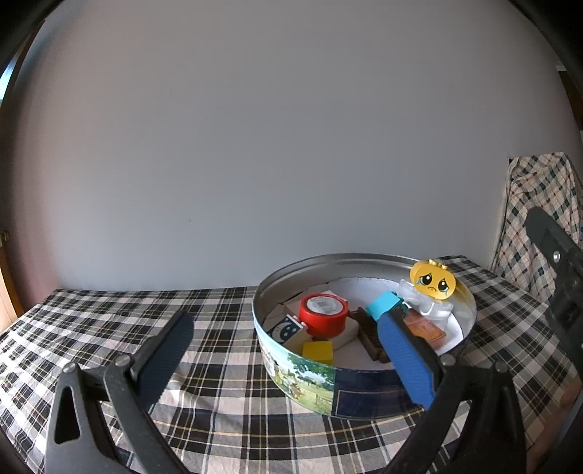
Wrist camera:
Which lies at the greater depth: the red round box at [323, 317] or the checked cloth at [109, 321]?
checked cloth
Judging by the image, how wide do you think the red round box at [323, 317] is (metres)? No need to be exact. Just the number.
0.05
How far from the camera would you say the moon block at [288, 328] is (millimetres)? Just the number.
215
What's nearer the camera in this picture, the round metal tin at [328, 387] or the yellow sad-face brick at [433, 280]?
round metal tin
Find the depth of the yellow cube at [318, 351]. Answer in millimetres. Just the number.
197
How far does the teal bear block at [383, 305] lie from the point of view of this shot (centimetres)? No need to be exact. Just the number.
24
